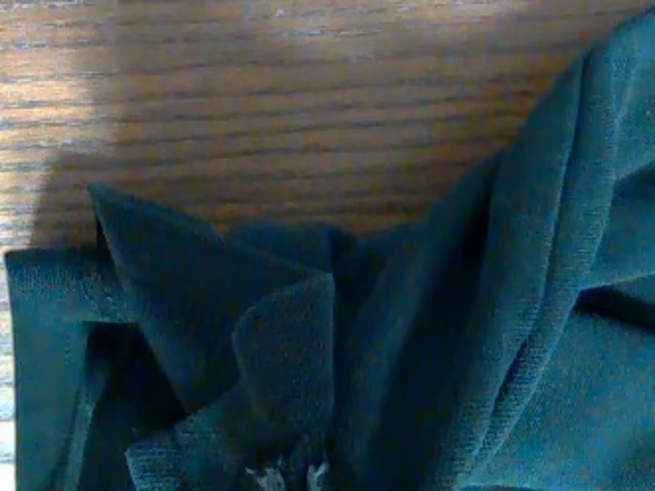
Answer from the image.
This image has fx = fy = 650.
The distance from the camera to the spot at (396, 32) is 176 mm.
The z-distance from the camera to the spot at (610, 8) is 184 mm.
In camera coordinates, the spot at (68, 355) has a depth of 166 mm.
The spot at (2, 48) has a depth from the camera of 162 mm.
